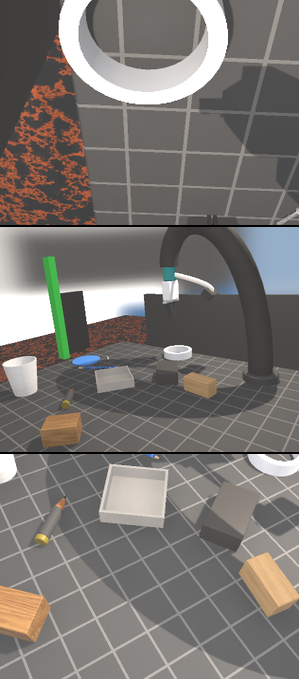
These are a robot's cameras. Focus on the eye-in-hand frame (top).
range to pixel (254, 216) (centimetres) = 38
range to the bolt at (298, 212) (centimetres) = 36
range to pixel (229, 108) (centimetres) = 28
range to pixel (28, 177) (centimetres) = 180
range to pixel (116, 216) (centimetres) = 40
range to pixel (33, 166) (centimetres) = 175
